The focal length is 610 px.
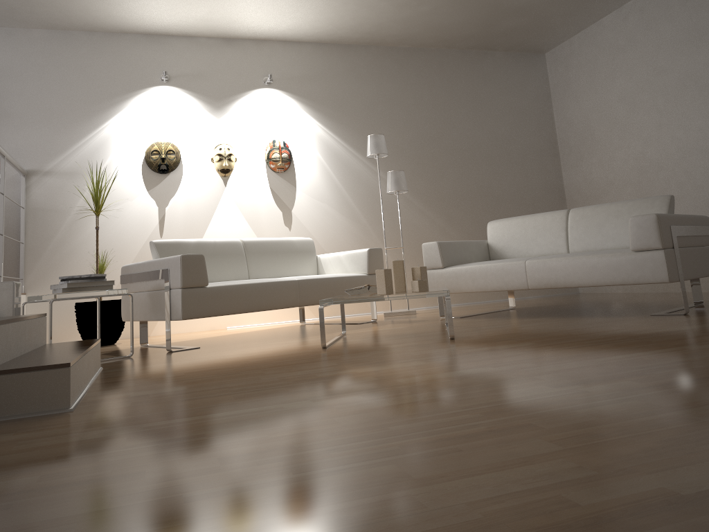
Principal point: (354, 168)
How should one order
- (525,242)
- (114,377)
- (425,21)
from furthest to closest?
(425,21) > (525,242) > (114,377)

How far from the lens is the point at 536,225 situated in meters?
4.68

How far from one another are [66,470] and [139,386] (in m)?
1.16

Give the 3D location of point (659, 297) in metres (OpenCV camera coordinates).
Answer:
(2.51, 1.06, 4.99)

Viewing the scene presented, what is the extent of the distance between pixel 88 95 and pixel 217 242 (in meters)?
2.05

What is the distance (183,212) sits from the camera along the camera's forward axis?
558 centimetres

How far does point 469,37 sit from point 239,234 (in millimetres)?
3180

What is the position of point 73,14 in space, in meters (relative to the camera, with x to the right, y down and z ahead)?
(-2.45, -1.34, 5.29)

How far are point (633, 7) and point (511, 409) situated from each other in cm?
543

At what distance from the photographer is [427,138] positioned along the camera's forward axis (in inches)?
256

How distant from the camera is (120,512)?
99 centimetres

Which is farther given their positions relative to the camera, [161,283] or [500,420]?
[161,283]

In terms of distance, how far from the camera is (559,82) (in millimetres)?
6974

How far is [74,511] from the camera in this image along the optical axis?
101 centimetres

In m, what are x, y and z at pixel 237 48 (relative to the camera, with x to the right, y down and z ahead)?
(-1.17, -1.20, 6.05)

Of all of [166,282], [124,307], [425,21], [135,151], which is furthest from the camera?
[425,21]

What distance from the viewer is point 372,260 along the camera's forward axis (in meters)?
4.77

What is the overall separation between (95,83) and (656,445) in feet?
18.0

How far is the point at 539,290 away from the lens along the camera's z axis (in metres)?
6.57

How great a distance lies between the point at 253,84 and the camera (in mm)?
6023

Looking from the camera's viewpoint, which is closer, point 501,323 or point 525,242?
point 501,323

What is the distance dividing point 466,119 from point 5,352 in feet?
17.4

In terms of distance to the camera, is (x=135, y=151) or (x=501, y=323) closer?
(x=501, y=323)
